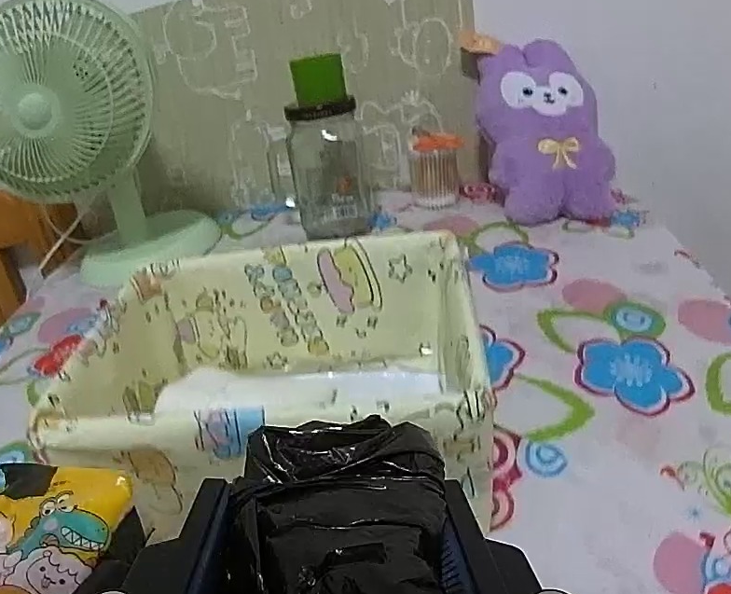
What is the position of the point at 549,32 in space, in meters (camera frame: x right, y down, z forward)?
(0.222, -0.320, 0.613)

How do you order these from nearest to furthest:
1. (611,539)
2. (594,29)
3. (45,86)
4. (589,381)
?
1. (611,539)
2. (589,381)
3. (45,86)
4. (594,29)

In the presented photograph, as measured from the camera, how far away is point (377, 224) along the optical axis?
0.615m

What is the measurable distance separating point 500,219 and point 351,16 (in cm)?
29.3

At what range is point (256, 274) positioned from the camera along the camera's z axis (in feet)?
1.104

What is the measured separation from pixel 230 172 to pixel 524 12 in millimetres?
415

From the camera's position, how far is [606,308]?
416mm

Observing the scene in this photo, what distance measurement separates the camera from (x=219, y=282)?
339mm

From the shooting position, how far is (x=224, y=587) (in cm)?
8.7

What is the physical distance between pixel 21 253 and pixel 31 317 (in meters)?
0.275

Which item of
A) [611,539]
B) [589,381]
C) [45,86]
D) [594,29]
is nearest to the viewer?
[611,539]

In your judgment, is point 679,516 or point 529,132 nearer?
point 679,516

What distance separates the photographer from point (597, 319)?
40.2 centimetres

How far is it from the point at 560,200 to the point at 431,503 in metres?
0.511

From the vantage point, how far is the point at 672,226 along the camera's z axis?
2.349 ft

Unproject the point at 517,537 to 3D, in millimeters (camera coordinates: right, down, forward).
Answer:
(74, 113, 250)

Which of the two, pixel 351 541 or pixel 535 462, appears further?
pixel 535 462

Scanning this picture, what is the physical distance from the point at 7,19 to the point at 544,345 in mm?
531

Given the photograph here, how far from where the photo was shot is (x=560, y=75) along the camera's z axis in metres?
0.575

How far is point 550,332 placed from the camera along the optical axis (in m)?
0.395

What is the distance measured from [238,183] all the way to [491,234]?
13.34 inches

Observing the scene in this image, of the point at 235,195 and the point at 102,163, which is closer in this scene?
the point at 102,163

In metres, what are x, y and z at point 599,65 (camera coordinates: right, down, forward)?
(0.289, -0.288, 0.626)
